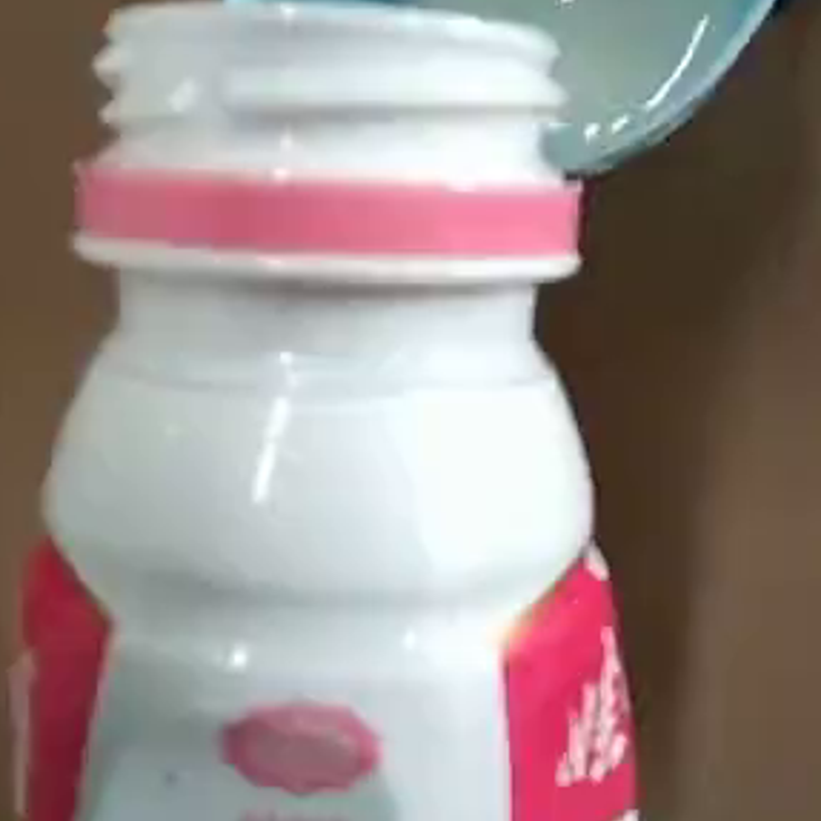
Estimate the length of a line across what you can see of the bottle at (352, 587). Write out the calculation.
Real size ≈ 4.5 cm
Edges: (32, 587), (610, 587)
Size in pixels = 610 − 32 = 578 px
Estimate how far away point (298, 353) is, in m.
0.077
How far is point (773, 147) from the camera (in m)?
0.207
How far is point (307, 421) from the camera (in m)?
0.075
